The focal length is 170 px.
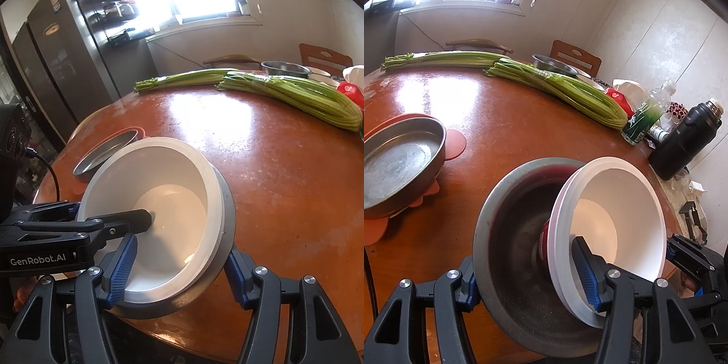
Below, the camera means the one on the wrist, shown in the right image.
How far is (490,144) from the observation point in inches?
9.13

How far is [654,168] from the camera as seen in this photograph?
0.424 m

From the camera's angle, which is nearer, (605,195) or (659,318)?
(659,318)

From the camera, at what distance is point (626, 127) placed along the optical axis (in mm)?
434

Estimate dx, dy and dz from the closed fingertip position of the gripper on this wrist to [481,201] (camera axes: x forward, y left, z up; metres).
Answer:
(0.049, 0.061, 0.025)

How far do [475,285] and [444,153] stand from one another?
12.0cm

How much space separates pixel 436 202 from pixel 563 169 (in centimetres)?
13.3

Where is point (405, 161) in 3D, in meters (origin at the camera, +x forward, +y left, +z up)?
(0.136, 0.147, 0.026)

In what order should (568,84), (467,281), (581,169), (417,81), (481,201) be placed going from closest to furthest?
(467,281) → (581,169) → (481,201) → (417,81) → (568,84)

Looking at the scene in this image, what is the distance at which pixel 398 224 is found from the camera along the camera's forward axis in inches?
4.72

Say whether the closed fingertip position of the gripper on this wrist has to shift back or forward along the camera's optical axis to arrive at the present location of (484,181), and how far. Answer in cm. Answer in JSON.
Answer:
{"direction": "forward", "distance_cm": 6.5}

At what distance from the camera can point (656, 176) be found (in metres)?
0.410

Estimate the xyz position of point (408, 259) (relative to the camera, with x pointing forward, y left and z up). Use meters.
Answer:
(0.107, 0.125, -0.068)

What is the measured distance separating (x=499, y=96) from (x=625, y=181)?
31.7cm

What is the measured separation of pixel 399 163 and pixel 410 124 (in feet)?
0.189

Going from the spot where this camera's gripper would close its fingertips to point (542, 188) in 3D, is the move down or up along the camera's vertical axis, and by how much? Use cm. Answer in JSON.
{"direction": "up", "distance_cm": 4.0}

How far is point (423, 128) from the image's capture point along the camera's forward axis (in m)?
0.161

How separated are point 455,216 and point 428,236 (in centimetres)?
3.5

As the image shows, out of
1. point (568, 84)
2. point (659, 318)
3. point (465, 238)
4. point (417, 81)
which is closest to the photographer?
point (659, 318)

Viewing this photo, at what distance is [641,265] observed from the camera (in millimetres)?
116

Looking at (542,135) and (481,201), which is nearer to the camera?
(481,201)

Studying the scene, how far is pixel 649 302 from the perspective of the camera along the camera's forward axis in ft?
0.194

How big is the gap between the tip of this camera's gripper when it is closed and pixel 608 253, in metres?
0.067

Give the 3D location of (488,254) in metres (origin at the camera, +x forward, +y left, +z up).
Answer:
(0.079, 0.029, -0.037)

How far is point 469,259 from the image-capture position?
8.5 centimetres

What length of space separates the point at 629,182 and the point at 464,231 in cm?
15.3

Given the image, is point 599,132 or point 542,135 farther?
point 599,132
